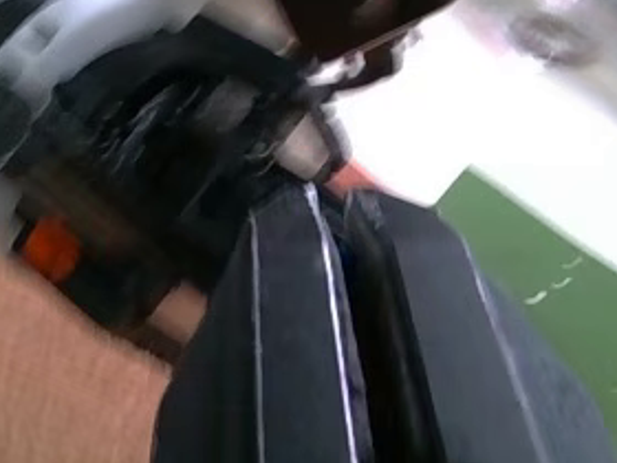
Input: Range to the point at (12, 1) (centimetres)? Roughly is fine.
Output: 17 centimetres
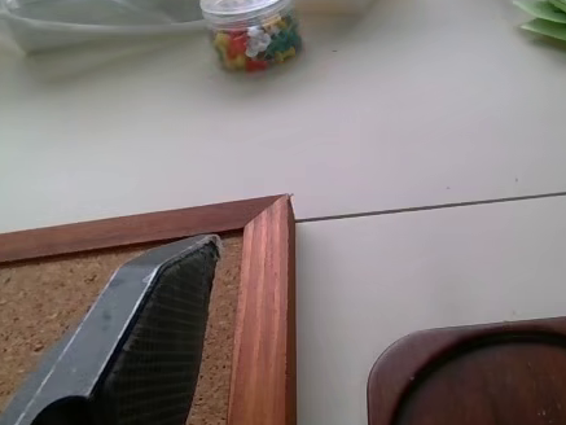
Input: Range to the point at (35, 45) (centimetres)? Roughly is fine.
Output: 44 centimetres
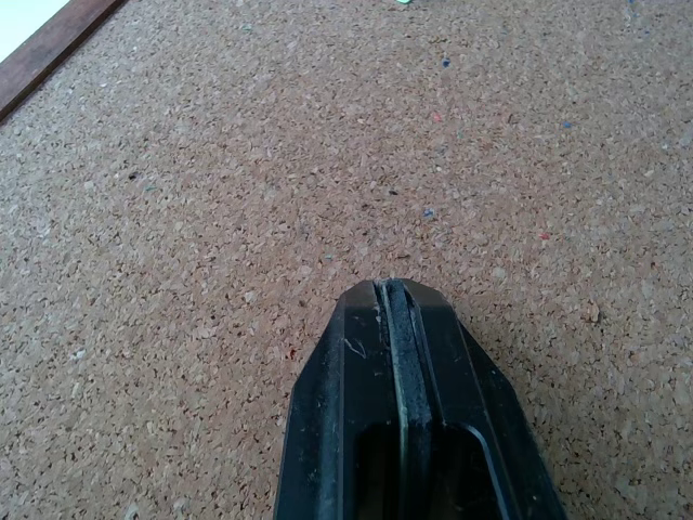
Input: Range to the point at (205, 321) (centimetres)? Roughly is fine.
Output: 11 centimetres
